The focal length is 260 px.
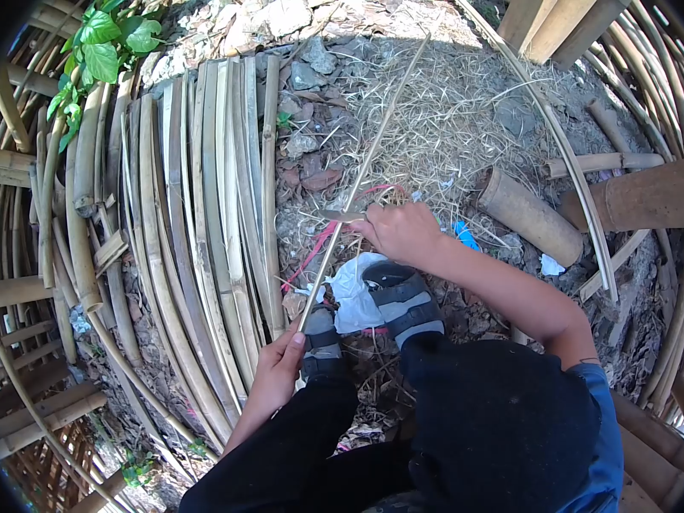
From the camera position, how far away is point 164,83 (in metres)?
0.531

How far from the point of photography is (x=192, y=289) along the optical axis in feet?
1.559

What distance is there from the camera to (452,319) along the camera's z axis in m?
0.500

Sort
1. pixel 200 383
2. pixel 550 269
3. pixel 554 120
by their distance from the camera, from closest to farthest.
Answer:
1. pixel 554 120
2. pixel 550 269
3. pixel 200 383

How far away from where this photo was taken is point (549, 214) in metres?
0.385

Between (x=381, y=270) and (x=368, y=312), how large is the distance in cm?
8.7

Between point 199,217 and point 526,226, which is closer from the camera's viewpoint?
point 526,226

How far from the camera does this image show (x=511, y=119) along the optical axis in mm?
433

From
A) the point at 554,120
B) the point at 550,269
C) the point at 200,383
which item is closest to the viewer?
the point at 554,120

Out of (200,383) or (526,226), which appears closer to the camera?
(526,226)

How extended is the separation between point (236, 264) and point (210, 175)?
0.624 feet

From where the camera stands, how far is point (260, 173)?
499 millimetres

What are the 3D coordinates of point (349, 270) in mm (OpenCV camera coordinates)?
(14, 25, 484)

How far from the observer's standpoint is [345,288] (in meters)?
0.499

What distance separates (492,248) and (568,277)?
0.767 feet

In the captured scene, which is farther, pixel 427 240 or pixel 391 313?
pixel 391 313

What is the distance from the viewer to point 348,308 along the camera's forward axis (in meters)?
0.488

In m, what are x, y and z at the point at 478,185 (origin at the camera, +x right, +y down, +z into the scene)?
(0.281, -0.149, 0.478)

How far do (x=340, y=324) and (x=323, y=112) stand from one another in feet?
1.470

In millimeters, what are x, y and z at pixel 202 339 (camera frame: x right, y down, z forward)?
(-298, 173, 481)

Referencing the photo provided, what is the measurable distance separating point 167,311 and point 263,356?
1.027ft

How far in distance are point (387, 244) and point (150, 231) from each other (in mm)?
500

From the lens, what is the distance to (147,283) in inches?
18.41
